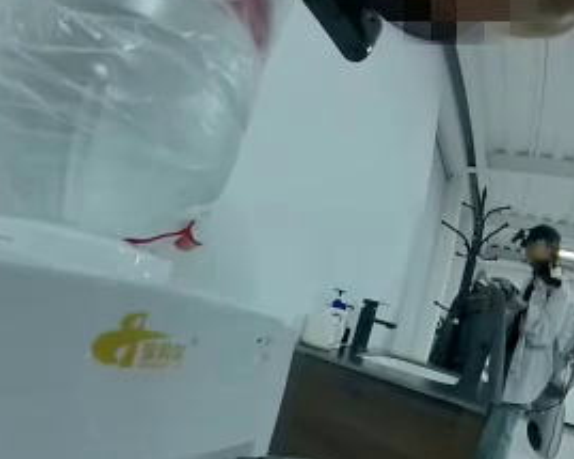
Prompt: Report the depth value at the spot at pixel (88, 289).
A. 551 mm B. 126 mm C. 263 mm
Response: B

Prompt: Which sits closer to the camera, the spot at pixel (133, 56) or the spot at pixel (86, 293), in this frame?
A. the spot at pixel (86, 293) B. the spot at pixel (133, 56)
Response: A

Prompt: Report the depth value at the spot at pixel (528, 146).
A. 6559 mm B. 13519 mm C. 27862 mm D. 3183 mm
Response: D

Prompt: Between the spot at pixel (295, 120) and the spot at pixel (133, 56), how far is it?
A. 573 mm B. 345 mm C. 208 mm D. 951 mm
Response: A

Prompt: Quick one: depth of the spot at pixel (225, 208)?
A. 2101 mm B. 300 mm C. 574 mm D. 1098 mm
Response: C

